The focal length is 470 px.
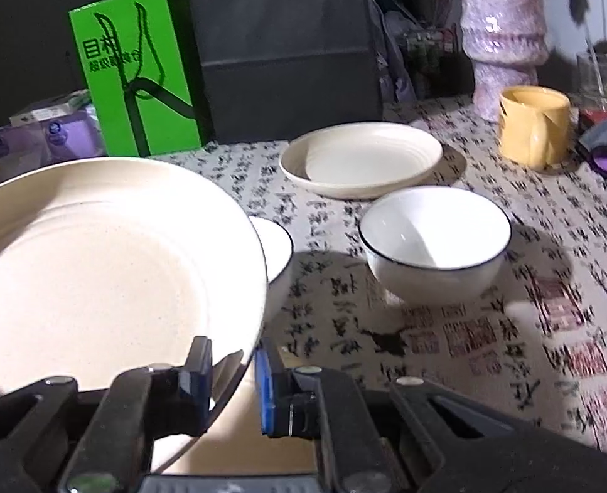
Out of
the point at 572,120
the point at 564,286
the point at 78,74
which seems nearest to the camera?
the point at 564,286

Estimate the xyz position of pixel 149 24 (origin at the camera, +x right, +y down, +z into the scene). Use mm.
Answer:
(-226, -341, 627)

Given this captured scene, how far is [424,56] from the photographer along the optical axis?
1.94 meters

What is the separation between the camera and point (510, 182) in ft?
1.64

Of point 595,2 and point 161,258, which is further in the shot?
point 595,2

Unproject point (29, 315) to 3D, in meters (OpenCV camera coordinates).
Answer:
(-0.121, 0.032, 0.181)

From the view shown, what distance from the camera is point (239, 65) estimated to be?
25.75 inches

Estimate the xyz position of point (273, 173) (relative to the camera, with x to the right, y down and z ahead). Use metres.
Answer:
(-0.039, -0.095, 0.604)

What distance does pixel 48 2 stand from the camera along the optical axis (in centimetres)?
236.1

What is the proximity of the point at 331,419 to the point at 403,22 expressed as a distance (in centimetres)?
239.9

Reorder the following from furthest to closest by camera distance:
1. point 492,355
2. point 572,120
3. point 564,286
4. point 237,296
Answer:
point 572,120, point 564,286, point 492,355, point 237,296

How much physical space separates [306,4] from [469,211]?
394mm

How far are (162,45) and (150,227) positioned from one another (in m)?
0.55

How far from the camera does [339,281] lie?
396mm

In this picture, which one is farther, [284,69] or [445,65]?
[445,65]

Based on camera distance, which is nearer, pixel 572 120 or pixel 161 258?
pixel 161 258

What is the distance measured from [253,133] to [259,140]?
14mm

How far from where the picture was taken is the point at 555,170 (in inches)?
20.29

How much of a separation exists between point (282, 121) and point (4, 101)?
9.825 feet

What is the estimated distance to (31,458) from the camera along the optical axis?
0.182 feet

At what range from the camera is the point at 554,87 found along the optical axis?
1.11 metres

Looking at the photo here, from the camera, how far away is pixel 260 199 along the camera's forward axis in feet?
1.80
